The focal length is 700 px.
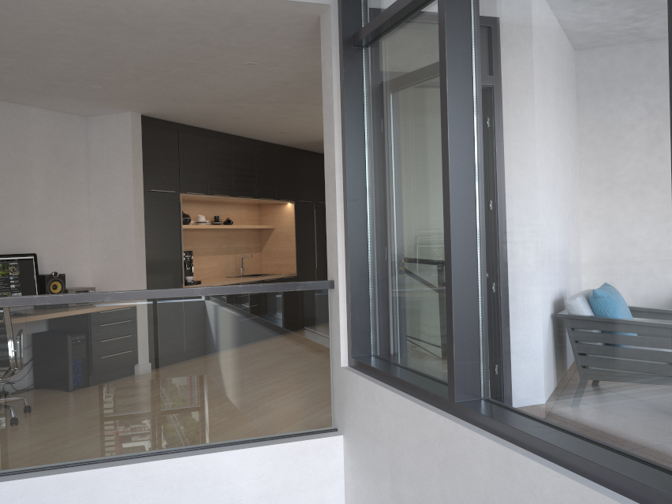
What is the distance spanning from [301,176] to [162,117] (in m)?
3.20

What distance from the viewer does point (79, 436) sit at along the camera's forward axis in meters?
3.72

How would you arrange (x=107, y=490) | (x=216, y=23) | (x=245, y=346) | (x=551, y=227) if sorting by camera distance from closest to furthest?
(x=551, y=227), (x=107, y=490), (x=245, y=346), (x=216, y=23)

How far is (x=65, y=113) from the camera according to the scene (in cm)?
723

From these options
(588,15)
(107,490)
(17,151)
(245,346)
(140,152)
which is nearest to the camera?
(588,15)

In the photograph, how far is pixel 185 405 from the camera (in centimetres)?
389

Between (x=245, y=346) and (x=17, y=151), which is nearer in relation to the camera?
(x=245, y=346)

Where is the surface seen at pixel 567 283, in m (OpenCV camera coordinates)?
(0.79, 0.11, 2.35)

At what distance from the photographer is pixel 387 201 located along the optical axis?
378cm

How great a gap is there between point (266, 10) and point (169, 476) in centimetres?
268

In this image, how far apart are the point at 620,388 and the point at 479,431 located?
669 millimetres

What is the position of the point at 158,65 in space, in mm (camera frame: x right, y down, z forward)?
(-1349, -1420, 5356)

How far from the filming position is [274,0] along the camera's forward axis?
3953mm

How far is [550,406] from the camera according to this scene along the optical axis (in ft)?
8.09

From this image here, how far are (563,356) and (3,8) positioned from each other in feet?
11.7

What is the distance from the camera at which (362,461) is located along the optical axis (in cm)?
380

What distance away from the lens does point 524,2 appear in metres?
2.52

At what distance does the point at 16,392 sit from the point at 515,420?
251 centimetres

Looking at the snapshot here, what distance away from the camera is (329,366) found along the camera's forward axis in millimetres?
4164

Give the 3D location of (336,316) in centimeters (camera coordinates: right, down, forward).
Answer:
(0, 38, 413)

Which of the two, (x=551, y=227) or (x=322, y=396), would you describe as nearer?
(x=551, y=227)

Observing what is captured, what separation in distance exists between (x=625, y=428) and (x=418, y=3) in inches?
84.4

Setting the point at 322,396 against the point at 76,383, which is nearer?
the point at 76,383
